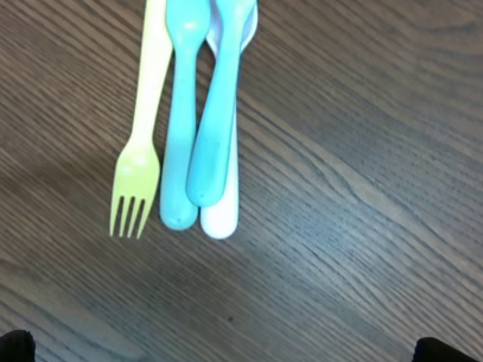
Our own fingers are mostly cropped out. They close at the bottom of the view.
Are you pointing at the yellow fork near (138, 167) closely enough that the miss is under 30 mm? Answer in JSON. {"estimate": false}
Are you pointing at the spoon near (220, 214) closely enough that the miss is under 40 mm? Answer in JSON. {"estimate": true}
Along the gripper's forward direction, how far do the fingertips have left to the spoon near (220, 214) (mm)? Answer in JSON. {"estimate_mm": 130}
how much further forward from the gripper tips to the yellow fork near (138, 167)
Report lengths in mm. Answer in JSON. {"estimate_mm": 141}
